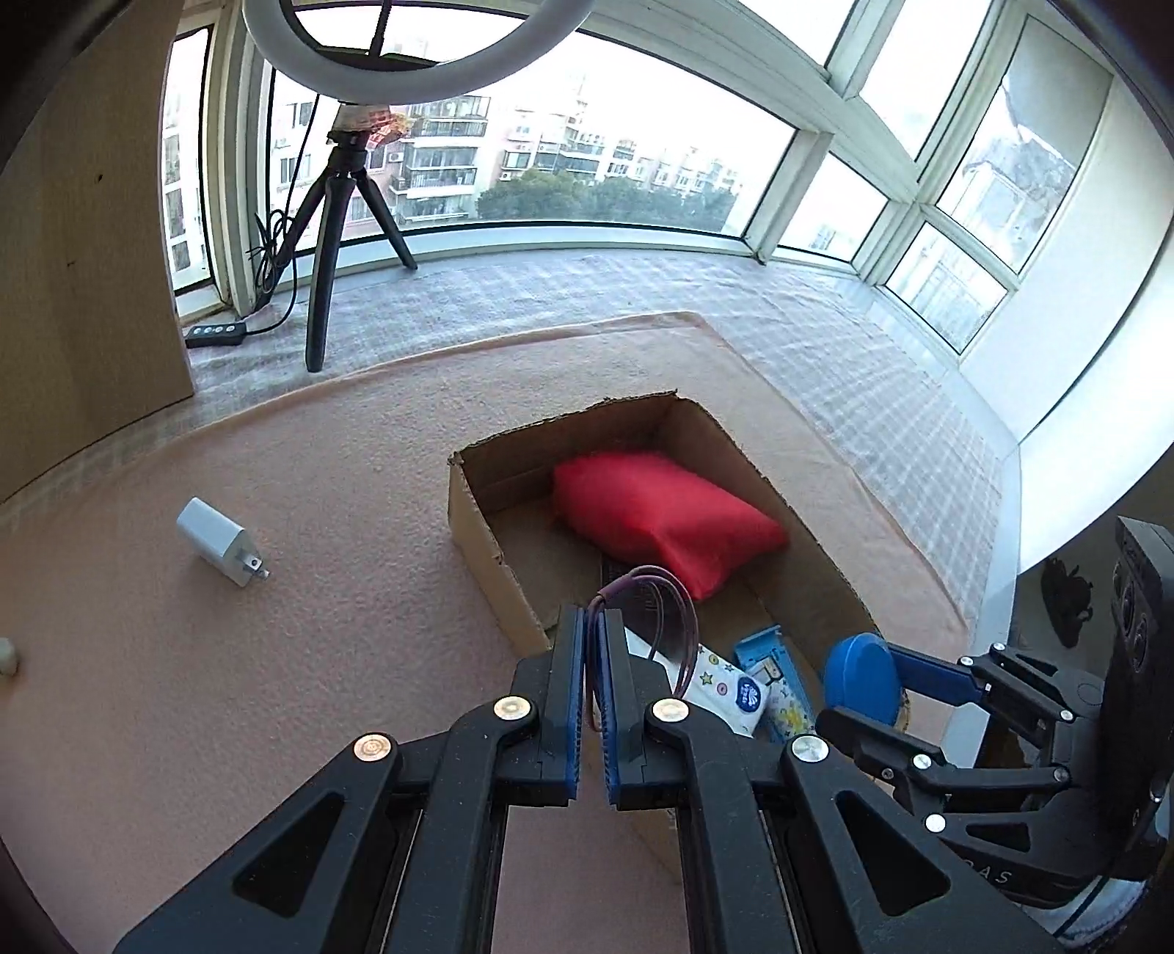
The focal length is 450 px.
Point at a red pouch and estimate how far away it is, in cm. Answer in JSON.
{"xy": [642, 508], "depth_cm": 22.2}
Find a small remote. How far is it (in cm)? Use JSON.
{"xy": [230, 332], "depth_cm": 29.0}
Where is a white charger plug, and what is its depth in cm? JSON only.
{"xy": [221, 541], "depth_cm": 17.4}
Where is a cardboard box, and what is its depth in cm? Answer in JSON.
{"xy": [532, 568], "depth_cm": 25.3}
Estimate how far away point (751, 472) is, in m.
0.271
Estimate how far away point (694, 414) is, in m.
0.291
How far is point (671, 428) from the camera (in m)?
0.308
